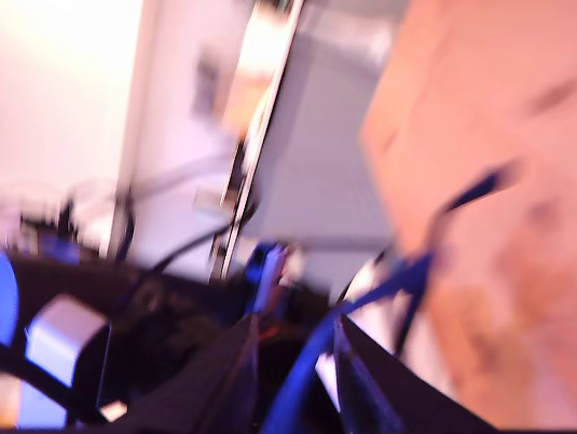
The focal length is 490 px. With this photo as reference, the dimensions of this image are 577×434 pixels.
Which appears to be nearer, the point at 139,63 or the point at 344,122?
the point at 344,122

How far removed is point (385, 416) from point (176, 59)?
2658 mm

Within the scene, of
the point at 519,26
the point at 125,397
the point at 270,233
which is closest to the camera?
the point at 125,397

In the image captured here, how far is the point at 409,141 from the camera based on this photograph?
61.1cm

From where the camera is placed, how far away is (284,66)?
2099 mm

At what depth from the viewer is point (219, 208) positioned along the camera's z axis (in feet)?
9.300

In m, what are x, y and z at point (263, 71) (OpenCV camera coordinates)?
(-0.117, -0.681, 2.310)

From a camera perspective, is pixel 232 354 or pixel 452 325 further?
pixel 452 325

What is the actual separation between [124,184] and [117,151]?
220 millimetres

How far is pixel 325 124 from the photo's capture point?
2.190m

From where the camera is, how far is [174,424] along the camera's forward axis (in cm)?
7.7

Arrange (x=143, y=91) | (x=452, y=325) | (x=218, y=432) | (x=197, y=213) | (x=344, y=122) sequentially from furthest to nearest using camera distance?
1. (x=197, y=213)
2. (x=143, y=91)
3. (x=344, y=122)
4. (x=452, y=325)
5. (x=218, y=432)

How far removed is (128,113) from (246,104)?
25.21 inches

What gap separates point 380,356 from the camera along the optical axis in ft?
0.339

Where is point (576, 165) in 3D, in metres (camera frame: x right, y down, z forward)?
(0.171, -0.030, 0.293)

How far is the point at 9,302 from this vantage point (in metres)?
0.224

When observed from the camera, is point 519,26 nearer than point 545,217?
No

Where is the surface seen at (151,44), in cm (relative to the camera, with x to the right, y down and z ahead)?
(-69.5, -87.2, 250.5)

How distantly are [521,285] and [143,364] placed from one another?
0.234 meters

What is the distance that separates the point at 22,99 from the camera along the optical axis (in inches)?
99.80

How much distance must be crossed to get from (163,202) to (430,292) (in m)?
2.553

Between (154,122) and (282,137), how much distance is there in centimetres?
84.0

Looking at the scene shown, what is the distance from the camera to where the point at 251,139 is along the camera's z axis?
2409 mm
